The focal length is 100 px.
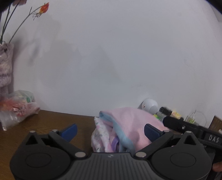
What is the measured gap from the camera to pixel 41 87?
1.061 ft

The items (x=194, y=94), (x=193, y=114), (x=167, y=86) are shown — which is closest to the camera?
(x=167, y=86)

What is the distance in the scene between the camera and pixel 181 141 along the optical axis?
67 mm

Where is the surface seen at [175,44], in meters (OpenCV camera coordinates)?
(0.366, -0.310, 0.434)

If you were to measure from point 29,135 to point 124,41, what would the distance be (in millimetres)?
413

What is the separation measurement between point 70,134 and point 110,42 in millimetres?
347

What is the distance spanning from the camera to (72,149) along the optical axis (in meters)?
0.065

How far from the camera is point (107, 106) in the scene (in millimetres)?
438

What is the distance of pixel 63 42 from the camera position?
29.4cm

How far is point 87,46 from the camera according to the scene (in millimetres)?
328

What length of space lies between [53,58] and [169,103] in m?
0.643

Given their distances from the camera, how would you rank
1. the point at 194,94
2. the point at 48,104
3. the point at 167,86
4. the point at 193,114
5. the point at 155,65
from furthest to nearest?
the point at 194,94, the point at 193,114, the point at 167,86, the point at 155,65, the point at 48,104

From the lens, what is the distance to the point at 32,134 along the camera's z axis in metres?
0.074

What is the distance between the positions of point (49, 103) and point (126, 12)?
19.16 inches

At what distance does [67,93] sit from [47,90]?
8.1 cm

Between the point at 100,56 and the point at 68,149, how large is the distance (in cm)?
35.0

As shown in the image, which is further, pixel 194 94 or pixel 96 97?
pixel 194 94

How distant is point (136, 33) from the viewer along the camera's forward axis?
35.9 cm

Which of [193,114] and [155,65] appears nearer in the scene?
[155,65]

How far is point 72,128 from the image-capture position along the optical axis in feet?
0.403

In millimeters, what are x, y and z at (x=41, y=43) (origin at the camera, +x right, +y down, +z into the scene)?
(-246, -200, 267)

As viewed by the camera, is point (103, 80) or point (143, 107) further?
point (143, 107)

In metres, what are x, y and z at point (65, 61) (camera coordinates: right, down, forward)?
(-0.160, -0.136, 0.323)
